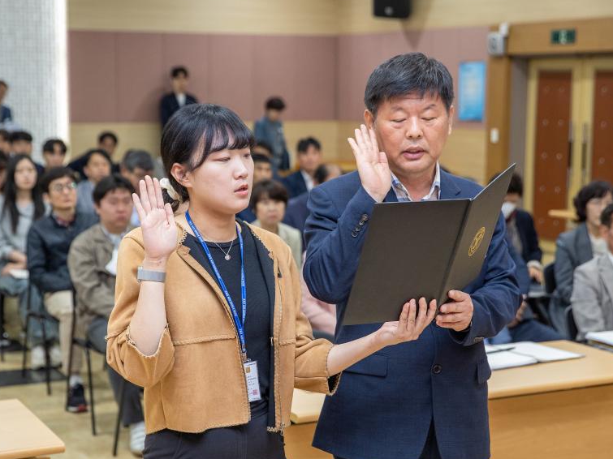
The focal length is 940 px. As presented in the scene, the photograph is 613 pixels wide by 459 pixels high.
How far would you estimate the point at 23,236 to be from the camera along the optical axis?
250 inches

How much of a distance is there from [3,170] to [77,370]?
2.11 metres

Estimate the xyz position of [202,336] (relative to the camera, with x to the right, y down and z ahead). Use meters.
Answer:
(-0.20, 0.21, 1.83)

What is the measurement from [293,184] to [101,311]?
369 centimetres

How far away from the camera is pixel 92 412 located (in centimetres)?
477

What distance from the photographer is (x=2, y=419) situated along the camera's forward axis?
9.35 ft

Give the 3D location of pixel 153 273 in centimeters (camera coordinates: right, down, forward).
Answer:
(-29, 8, 175)

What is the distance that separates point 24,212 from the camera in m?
6.44

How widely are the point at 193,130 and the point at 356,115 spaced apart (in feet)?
39.7

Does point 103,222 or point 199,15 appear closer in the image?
point 103,222

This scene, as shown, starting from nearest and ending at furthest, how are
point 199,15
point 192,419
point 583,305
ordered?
point 192,419
point 583,305
point 199,15

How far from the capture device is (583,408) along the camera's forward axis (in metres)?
3.47

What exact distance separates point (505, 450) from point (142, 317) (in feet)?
6.54

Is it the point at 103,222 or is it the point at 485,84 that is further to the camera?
the point at 485,84

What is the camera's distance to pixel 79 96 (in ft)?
41.7

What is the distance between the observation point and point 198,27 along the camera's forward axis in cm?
1345

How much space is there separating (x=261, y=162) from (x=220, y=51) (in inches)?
274

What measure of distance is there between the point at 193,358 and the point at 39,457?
1128mm

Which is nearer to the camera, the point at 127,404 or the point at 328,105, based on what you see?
the point at 127,404

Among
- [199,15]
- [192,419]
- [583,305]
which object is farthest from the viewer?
[199,15]

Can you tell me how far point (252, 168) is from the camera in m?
1.90

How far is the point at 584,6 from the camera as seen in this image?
10.0m

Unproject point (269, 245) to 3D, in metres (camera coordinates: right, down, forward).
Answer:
(-0.08, 0.03, 1.98)
